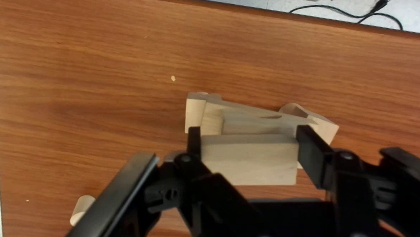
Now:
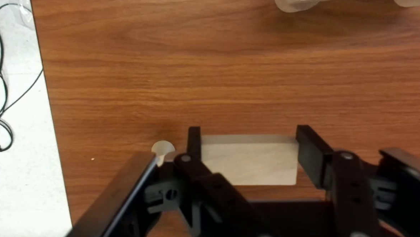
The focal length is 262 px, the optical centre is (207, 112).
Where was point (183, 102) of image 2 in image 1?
[108, 169]
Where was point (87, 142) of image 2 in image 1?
[24, 186]
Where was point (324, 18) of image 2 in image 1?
hidden
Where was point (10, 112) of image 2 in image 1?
out of view
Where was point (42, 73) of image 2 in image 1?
hidden
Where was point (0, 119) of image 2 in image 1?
out of view
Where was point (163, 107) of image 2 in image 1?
[90, 170]
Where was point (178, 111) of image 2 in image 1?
[103, 175]
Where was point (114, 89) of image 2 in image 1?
[52, 150]
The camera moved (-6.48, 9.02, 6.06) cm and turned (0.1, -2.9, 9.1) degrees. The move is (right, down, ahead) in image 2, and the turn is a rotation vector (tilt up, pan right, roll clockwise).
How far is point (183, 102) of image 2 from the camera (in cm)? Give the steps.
Same point in image 1: (108, 169)
Lens distortion: small
Corrected for the turn = (108, 169) rotated by (-0.1, 2.9, -9.1) degrees = (133, 182)
Shift in y = 182 - 102 = 80 px
Pixels from centre = 182 - 112 = 70 px
Depth = (focal length * move down - pixels from centre * move ahead) / shift = (262 * 9.02 - 70 * 6.06) / 80 = (2363.24 - 424.2) / 80 = 1939.04 / 80 = 24.2 cm
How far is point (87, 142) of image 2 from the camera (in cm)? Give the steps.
Same point in image 1: (24, 186)
Lens distortion: small
Corrected for the turn = (24, 186) rotated by (-0.1, 2.9, -9.1) degrees = (56, 210)
Shift in y = 210 - 142 = 68 px
Pixels from centre = 210 - 112 = 98 px
Depth = (focal length * move down - pixels from centre * move ahead) / shift = (262 * 9.02 - 98 * 6.06) / 68 = (2363.24 - 593.88) / 68 = 1769.36 / 68 = 26.0 cm
